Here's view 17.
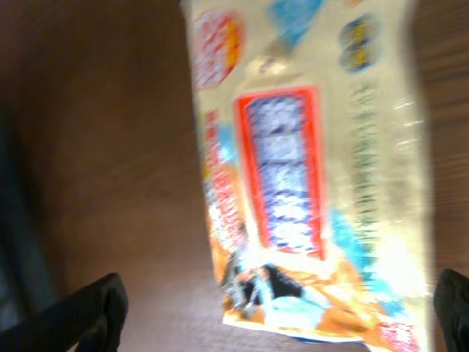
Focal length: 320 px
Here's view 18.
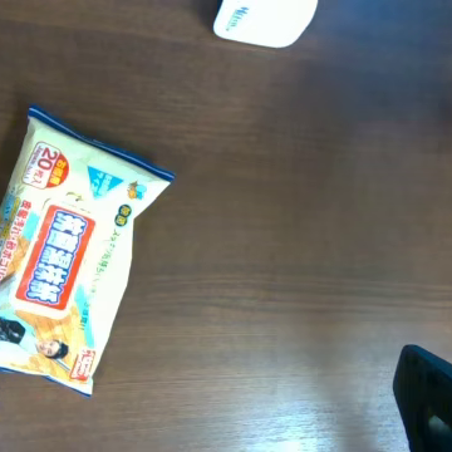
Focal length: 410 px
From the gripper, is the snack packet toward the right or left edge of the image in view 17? Right.
